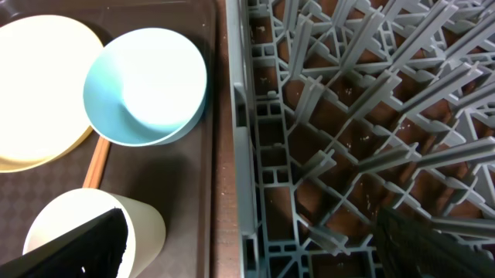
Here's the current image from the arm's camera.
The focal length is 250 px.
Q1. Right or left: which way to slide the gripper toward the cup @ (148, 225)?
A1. Left

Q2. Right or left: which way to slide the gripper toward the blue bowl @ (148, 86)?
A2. Left

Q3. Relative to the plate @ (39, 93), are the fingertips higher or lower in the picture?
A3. Lower

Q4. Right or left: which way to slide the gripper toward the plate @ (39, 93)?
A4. Left

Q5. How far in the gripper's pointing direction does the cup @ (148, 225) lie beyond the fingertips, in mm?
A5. 80 mm

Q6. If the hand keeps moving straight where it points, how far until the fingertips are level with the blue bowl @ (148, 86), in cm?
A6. 20.5 cm

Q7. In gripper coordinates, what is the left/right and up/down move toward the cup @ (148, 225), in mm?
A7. 78 mm left; 75 mm down

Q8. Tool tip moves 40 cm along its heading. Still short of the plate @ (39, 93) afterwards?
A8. No

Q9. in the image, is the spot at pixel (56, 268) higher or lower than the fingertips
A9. Lower

